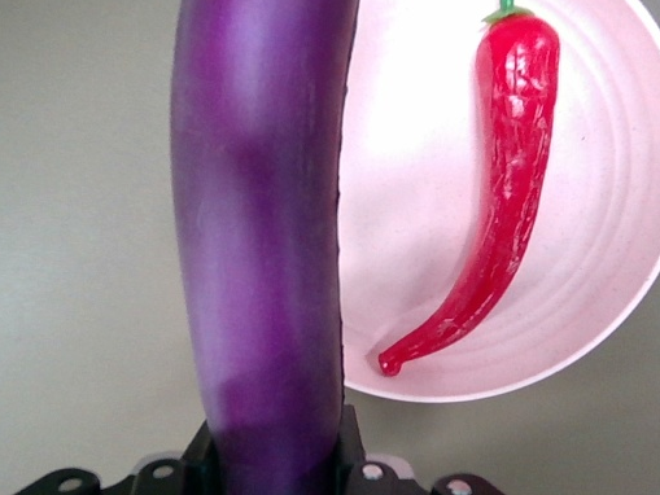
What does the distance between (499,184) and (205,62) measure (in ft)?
0.48

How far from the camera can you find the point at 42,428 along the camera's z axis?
11.41 inches

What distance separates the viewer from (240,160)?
0.09 meters

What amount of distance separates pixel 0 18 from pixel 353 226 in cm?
20.1

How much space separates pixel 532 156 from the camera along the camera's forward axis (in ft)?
0.64

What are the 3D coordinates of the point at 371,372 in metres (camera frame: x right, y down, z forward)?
(0.019, 0.058, 0.234)

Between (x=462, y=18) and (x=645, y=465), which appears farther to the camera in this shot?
(x=645, y=465)

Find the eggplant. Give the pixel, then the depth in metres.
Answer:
(263, 209), 0.094 metres

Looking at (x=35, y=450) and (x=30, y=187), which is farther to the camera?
(x=35, y=450)

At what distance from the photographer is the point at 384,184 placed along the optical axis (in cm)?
22.8

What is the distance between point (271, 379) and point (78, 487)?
0.05 m

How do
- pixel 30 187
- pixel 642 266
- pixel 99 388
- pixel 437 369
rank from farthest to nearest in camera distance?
1. pixel 99 388
2. pixel 30 187
3. pixel 437 369
4. pixel 642 266

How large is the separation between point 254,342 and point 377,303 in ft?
0.46

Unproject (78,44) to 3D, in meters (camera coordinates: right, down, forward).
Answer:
(-0.122, -0.098, 0.236)

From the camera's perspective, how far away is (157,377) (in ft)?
0.89

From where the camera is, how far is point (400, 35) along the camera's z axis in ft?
0.69

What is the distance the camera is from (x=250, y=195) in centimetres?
9.3

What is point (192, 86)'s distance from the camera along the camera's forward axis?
0.296ft
